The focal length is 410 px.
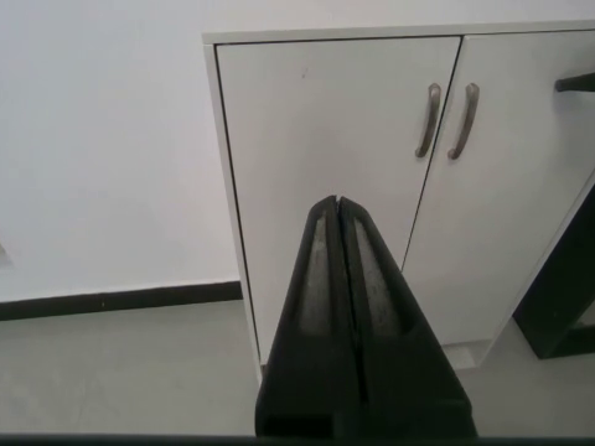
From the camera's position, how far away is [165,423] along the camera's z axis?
0.834 m

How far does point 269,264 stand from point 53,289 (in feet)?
2.164

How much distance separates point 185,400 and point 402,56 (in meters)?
0.794

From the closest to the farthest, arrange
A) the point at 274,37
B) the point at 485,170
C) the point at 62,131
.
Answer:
the point at 274,37 → the point at 485,170 → the point at 62,131

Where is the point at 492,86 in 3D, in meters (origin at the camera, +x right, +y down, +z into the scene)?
(0.208, -0.146, 0.432)

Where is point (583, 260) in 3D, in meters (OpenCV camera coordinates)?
(0.539, 0.071, 0.757)

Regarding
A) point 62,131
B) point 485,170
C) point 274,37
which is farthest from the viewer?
point 62,131

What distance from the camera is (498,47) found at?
1.325 feet

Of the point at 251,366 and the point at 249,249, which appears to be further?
the point at 251,366

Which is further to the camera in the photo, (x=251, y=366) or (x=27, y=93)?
(x=251, y=366)

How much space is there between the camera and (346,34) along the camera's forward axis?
14.49 inches

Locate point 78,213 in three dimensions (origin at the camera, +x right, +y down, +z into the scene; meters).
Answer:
(-0.436, -0.018, 0.817)

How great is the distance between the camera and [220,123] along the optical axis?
1.325ft

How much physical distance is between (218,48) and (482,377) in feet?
2.905

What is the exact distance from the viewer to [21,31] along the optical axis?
1.969ft

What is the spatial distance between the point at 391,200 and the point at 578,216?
474mm

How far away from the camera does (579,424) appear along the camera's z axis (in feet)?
2.754

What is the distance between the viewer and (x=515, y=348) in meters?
0.947

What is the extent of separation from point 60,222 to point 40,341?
0.333 metres

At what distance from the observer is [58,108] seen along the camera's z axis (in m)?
0.676

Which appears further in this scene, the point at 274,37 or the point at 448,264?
the point at 448,264

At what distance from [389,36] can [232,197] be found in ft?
0.766

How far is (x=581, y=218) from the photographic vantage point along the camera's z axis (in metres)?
0.752
